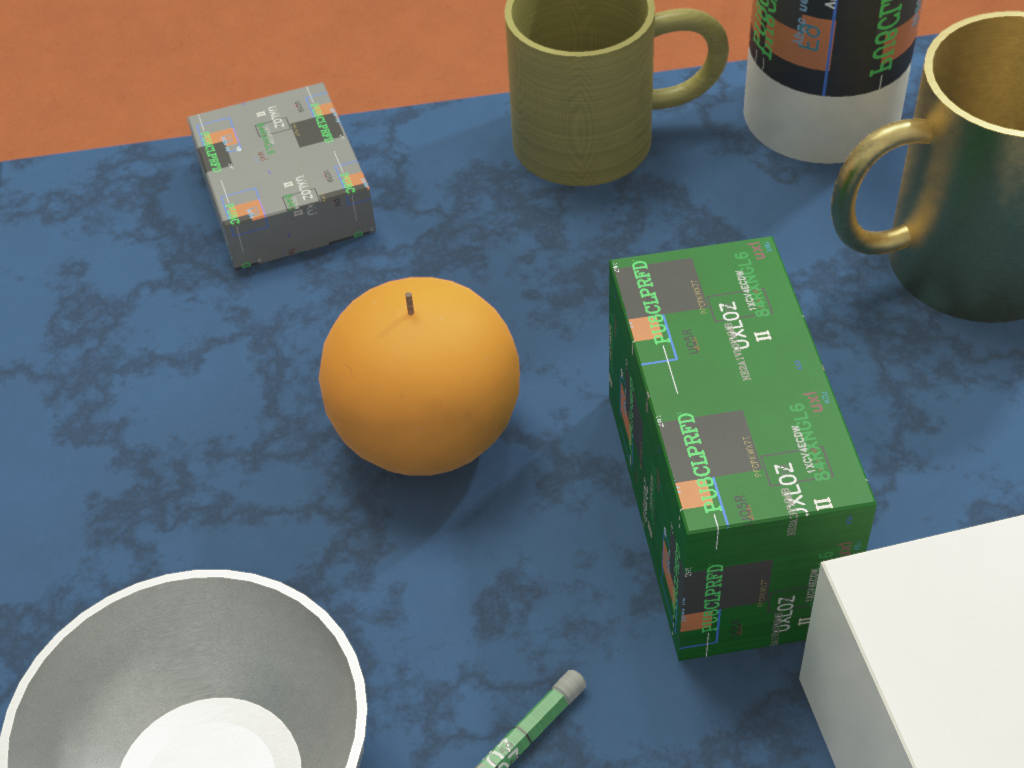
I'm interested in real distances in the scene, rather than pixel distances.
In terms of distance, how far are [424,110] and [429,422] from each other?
9.78 inches

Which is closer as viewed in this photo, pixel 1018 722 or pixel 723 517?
pixel 1018 722

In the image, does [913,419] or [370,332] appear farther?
[913,419]

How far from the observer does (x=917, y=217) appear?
64.8 cm

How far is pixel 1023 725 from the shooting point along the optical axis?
458 millimetres

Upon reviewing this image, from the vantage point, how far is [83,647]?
537 millimetres

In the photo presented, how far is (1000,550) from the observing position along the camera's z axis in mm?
498

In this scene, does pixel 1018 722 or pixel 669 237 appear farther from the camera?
pixel 669 237

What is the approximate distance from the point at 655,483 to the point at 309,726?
14.9cm

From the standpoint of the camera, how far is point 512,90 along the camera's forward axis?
2.350 feet

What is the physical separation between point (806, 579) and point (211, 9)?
1644mm

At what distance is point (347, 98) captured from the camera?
1.87 meters

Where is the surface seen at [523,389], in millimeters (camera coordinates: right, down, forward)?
(5, 2, 651)

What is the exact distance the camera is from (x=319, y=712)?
21.27 inches

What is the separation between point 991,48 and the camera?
64.6 centimetres

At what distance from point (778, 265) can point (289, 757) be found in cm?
25.2

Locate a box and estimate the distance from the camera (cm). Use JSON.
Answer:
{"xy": [281, 175], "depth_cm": 70.4}

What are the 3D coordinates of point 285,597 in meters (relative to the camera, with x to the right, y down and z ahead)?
(-0.079, 0.074, 0.537)
